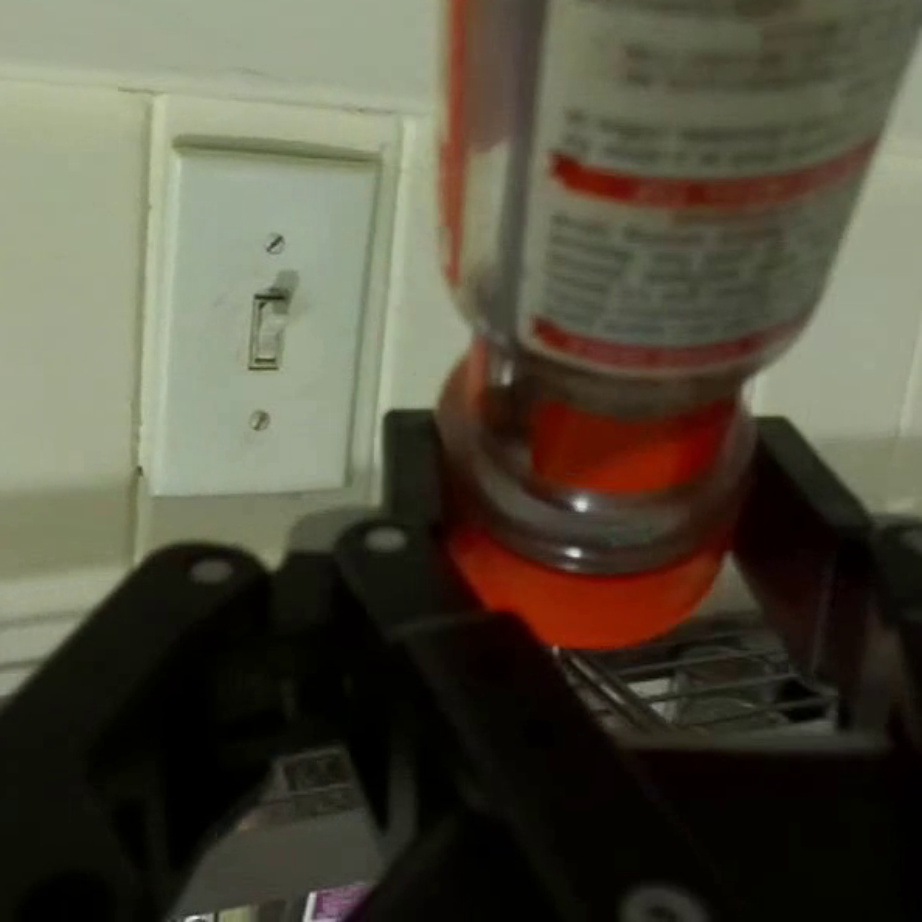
the light switch plate at [266, 171] measured length (centimetres): 12.7
camera range to the light switch plate at [266, 171] (centimetres): 35.2
the light switch plate at [266, 171] grasp width (centimetres): 7.4
